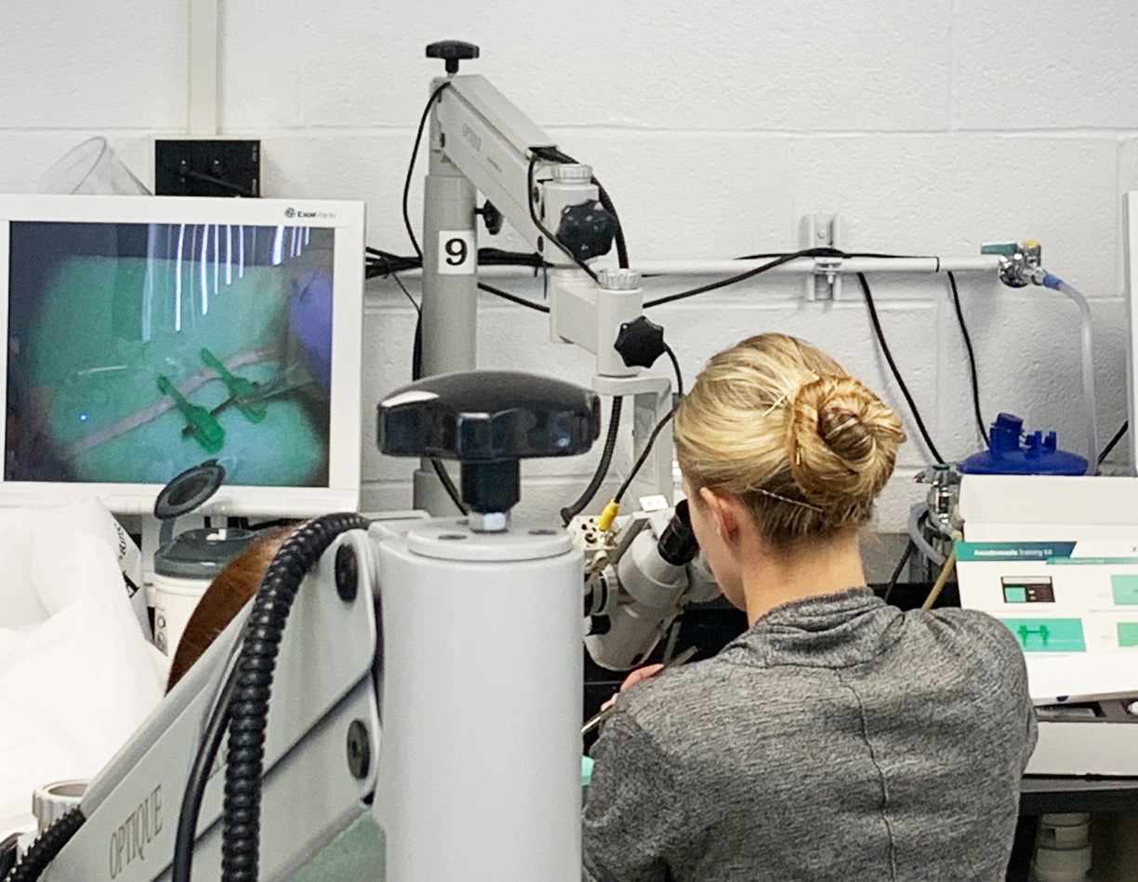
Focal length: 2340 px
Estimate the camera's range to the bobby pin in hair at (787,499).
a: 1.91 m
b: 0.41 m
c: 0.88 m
a
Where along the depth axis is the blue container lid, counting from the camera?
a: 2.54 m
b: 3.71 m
a
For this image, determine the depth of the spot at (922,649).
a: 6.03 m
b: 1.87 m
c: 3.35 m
b
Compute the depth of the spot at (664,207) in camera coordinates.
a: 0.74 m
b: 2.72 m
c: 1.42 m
b
